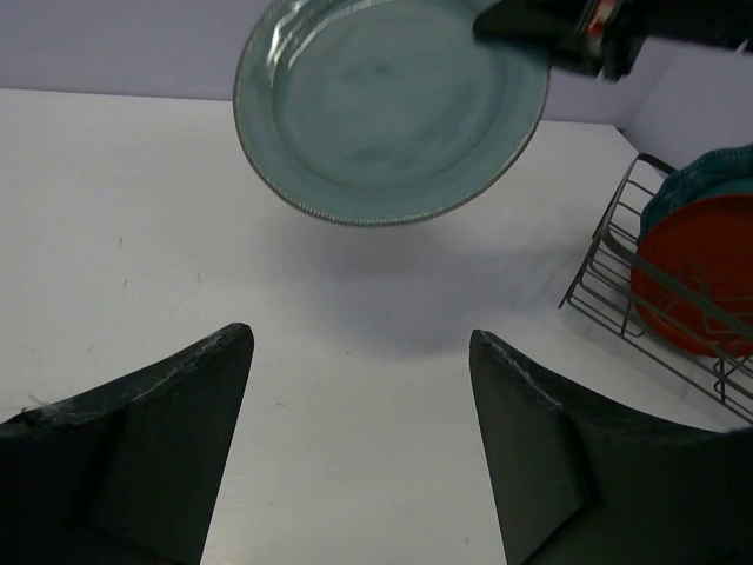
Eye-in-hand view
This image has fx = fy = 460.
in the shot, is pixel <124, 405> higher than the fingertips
No.
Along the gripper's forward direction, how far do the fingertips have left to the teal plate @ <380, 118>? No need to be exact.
8 inches.
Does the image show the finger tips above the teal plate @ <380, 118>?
No.
